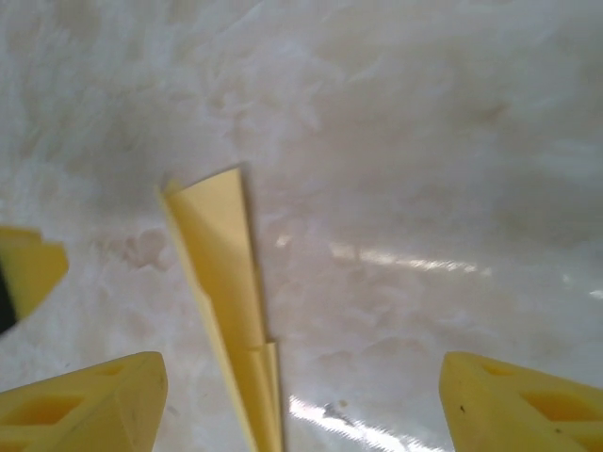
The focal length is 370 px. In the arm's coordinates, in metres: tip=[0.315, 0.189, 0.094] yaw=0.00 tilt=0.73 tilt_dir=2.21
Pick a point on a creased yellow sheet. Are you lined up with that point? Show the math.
Creased yellow sheet: at (205, 212)
Where the gripper would land if it went straight down: (392, 326)
Offset right in the picture ≈ -0.112 m
Offset up in the picture ≈ 0.062 m
Picture right, in the arm's axes = (cos(yaw), sin(yaw)) = (cos(0.00), sin(0.00)) = (1.000, 0.000)
Picture up, in the arm's axes = (-sin(yaw), cos(yaw)) = (0.000, 1.000)
Move = offset right × picture right + offset up × picture up = -0.112 × (1.000, 0.000) + 0.062 × (0.000, 1.000) = (-0.112, 0.062) m
New position = tip + move = (0.315, 0.189) + (-0.112, 0.062) = (0.203, 0.251) m
Distance to move = √((-0.112)² + 0.062²) = 0.128 m
Lined up (within 0.02 m)? 0.128 ≥ 0.02, so no
